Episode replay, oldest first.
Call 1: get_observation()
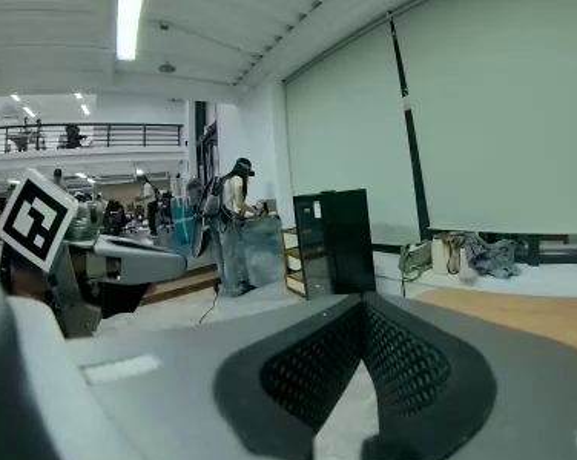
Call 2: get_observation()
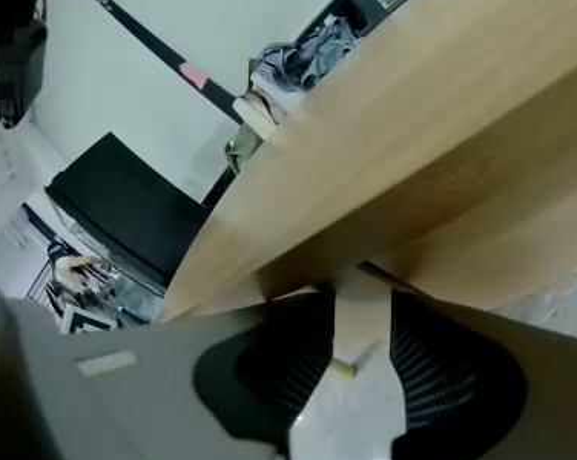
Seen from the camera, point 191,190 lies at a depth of 1.7 m.
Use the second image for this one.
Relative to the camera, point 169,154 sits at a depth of 1.5 m.
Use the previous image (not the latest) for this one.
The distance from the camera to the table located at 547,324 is 0.5 m.
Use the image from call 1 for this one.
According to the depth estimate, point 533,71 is 0.6 m from the camera.
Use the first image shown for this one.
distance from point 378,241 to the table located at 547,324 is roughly 1.5 m
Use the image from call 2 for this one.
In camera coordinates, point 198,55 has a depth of 1.0 m.
